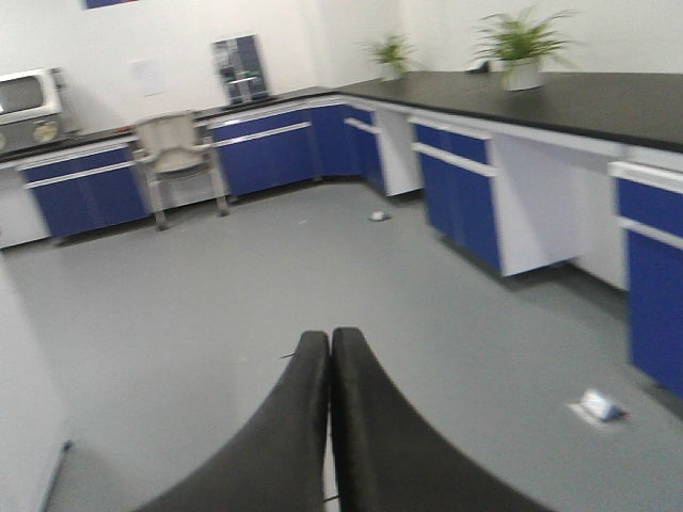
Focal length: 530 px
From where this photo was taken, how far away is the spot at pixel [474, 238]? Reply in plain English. Its depth is about 2.27 m.
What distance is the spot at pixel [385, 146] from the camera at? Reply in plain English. Its depth is about 3.18 m.
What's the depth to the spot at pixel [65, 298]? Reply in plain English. That's 2.94 m.
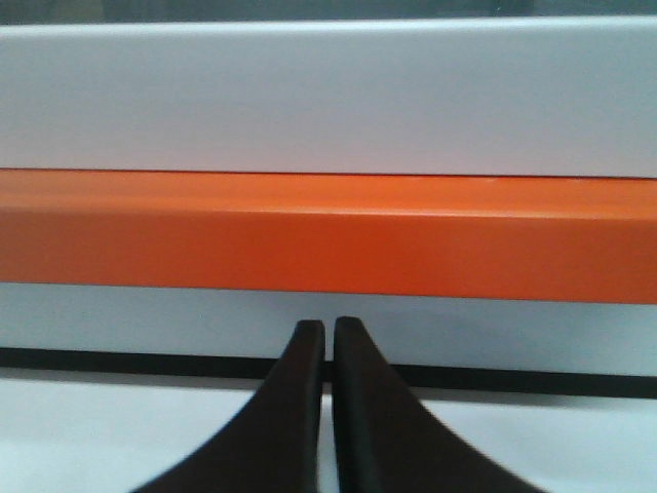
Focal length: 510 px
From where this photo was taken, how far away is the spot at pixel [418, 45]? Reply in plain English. Its depth is about 0.12 m.
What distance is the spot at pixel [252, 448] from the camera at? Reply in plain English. Its depth is about 0.07 m.
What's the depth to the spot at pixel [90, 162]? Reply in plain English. That's 0.15 m.
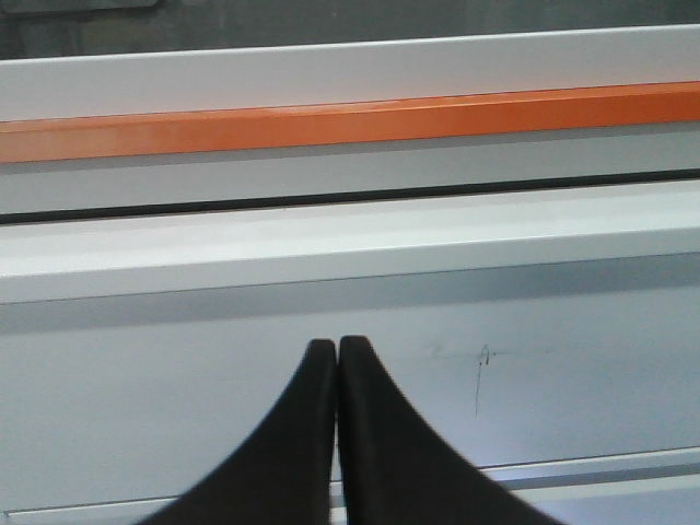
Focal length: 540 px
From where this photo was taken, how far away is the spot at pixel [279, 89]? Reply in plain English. Its depth is about 0.34 m.
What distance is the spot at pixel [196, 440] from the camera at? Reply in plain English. Its depth is about 0.39 m.
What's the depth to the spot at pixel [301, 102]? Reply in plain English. That's 0.35 m.
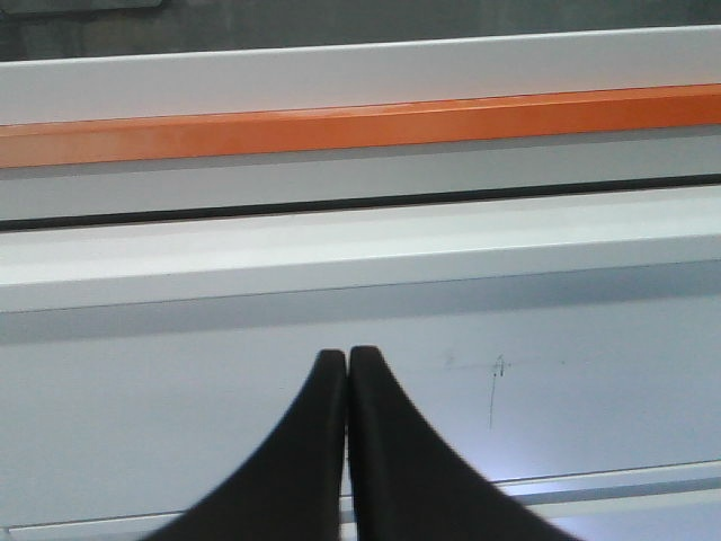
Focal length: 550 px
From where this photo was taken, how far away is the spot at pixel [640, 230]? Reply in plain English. Its depth is about 0.35 m.
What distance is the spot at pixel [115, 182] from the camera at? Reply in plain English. Its depth is about 0.36 m.
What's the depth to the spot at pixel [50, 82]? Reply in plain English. That's 0.33 m.
